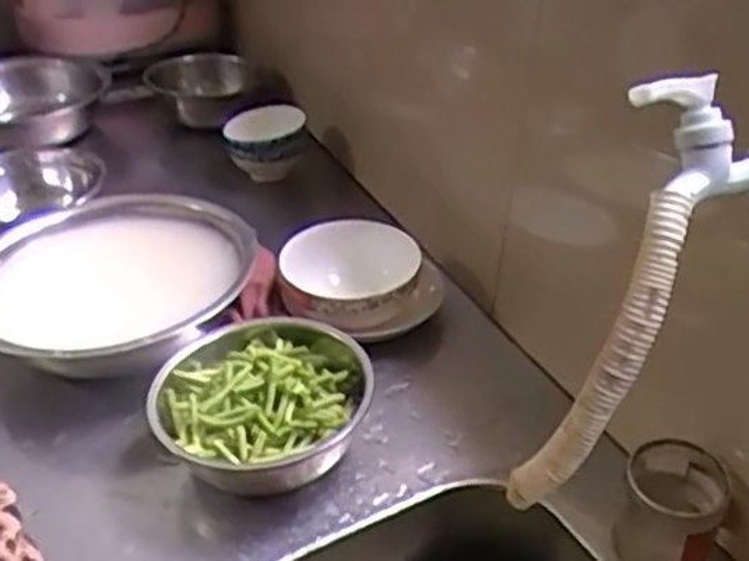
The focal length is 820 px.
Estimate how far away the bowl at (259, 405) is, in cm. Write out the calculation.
Edge pixels: (145, 405), (370, 405)
Real size ~ 20.9 cm
Size in pixels = 370 - 145 = 225 px
Depth = focal length * real size / size in pixels = 820 * 20.9 / 225 = 76.2 cm
